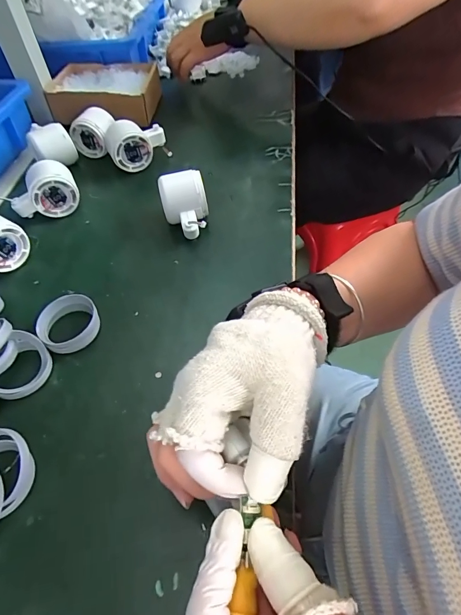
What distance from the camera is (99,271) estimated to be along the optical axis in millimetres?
442

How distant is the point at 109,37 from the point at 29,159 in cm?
32.5

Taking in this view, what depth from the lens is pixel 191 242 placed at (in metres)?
0.460

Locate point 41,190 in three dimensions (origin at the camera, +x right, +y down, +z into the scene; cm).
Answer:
(-23.9, -14.7, 47.4)

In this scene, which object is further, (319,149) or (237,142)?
(319,149)

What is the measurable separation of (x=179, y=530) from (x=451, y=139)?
980mm

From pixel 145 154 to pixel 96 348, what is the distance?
0.323m

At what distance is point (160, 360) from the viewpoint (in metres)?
0.363

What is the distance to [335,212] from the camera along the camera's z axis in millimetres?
897

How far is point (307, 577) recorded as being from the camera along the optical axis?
0.570ft

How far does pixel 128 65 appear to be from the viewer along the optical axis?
2.319ft

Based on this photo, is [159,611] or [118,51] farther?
[118,51]

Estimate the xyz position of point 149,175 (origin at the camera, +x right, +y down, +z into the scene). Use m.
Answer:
(-0.122, -0.199, 0.562)

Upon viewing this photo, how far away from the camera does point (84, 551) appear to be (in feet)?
0.878

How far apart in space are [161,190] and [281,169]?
0.633 feet

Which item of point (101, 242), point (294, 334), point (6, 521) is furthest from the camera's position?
point (101, 242)

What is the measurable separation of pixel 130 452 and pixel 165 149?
45.3cm

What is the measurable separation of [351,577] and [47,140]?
2.054ft

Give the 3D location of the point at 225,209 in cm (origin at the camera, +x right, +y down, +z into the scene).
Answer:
(-0.7, -13.1, 49.9)

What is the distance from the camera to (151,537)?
271 mm

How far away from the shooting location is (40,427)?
0.327 metres

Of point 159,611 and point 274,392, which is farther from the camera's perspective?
point 159,611

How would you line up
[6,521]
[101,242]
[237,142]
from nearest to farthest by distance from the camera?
[6,521] < [101,242] < [237,142]
